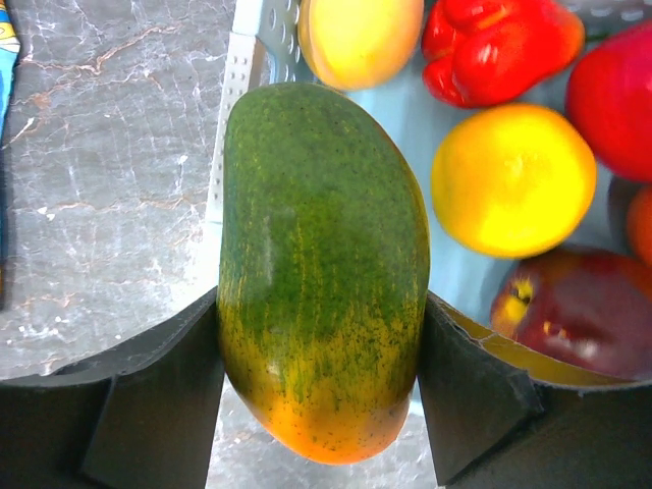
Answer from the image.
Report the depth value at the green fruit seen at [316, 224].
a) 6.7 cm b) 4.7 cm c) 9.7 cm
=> c
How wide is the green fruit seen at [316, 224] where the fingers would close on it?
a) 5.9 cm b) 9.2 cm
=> a
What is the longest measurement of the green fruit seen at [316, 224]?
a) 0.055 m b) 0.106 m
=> b
